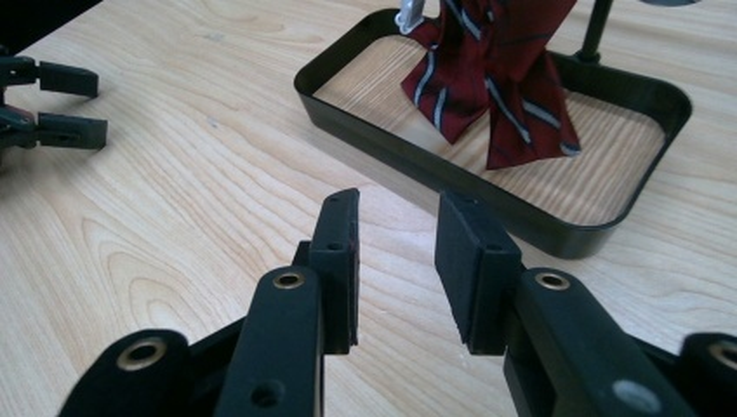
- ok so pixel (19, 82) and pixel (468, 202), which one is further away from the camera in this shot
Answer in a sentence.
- Pixel (19, 82) is more distant.
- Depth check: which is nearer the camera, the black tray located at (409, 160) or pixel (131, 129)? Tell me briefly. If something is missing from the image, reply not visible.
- The black tray located at (409, 160), it seems.
